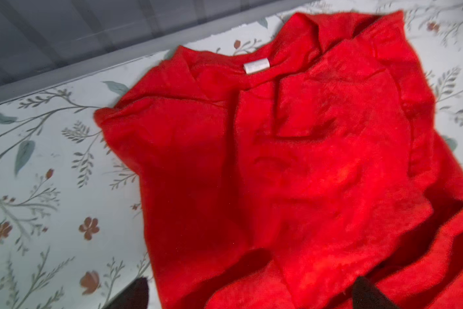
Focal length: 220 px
Input: How distant is the red cloth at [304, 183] from the gripper fingertips?
Output: around 10.9 cm
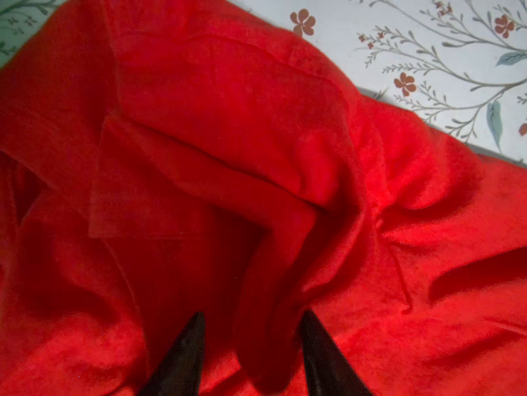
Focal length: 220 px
Input: How distant is the red cloth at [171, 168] from the gripper fingertips?
Output: around 7.3 cm
